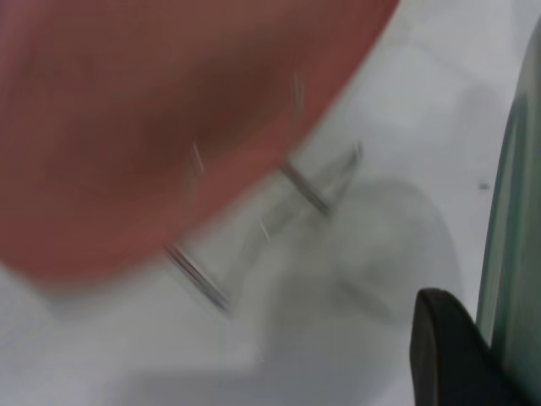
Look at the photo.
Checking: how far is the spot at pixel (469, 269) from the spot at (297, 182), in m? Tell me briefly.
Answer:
0.114m or so.
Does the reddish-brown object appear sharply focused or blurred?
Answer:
Blurred.
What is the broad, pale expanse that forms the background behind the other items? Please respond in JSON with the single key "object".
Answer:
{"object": "flat surface"}
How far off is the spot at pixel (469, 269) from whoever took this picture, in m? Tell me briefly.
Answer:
Estimated at 0.308m.
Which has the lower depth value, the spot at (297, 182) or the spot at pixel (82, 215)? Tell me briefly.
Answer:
The spot at pixel (82, 215) is in front.
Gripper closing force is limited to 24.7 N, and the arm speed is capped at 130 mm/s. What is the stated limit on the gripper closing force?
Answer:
24.7 N.
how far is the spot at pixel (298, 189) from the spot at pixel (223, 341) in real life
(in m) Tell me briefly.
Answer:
Best guess: 0.097m.
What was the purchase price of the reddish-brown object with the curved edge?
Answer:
Cannot be determined from the photo.
